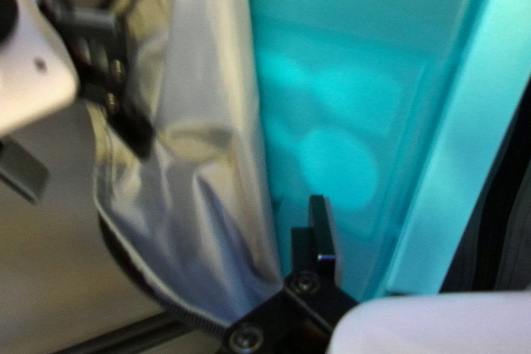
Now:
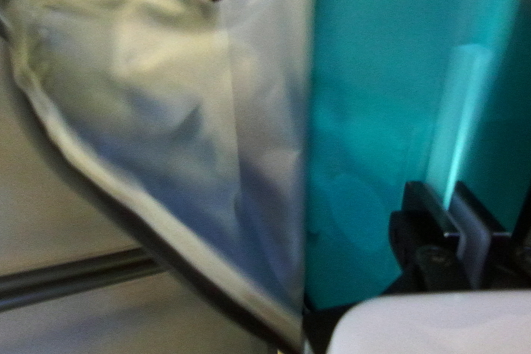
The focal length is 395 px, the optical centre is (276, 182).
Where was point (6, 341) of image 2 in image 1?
out of view
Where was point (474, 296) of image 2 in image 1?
on the gripper
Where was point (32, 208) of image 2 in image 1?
[18, 299]
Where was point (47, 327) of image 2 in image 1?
out of view
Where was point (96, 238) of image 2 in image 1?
[84, 319]
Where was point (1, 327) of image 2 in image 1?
out of view
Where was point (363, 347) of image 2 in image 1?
on the gripper
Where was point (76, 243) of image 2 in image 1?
[65, 327]
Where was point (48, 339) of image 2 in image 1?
out of view
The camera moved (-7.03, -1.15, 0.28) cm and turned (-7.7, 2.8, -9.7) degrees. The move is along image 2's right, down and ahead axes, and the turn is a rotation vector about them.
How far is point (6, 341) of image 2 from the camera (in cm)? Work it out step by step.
Match in image 1: out of view, so can't triangulate
Estimated depth ≈ 50.6 cm
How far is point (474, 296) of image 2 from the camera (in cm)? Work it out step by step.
Match in image 1: it moves with the camera, so can't triangulate
Estimated depth ≈ 8.1 cm
